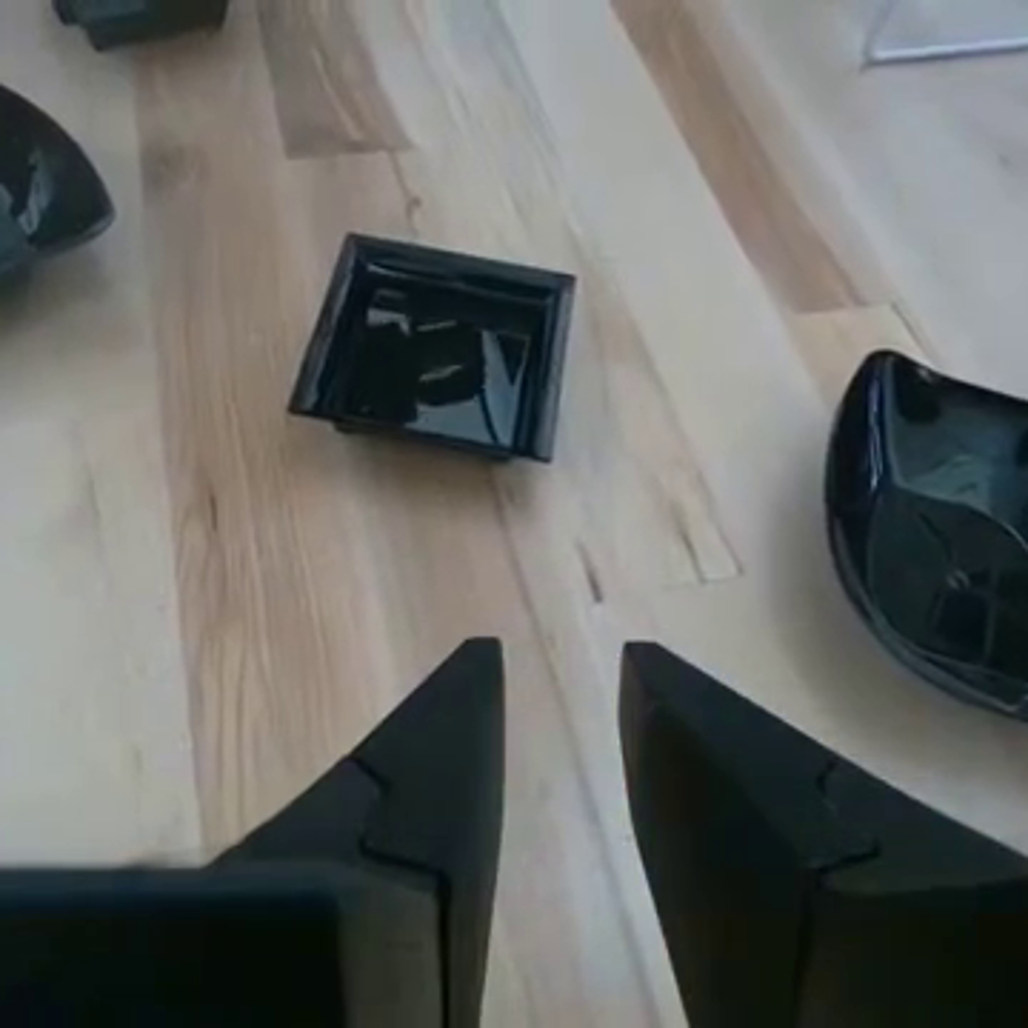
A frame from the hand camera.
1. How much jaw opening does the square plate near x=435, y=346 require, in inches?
I'd estimate 2.5 inches.
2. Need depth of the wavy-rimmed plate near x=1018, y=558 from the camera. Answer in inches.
The depth is 8.4 inches.
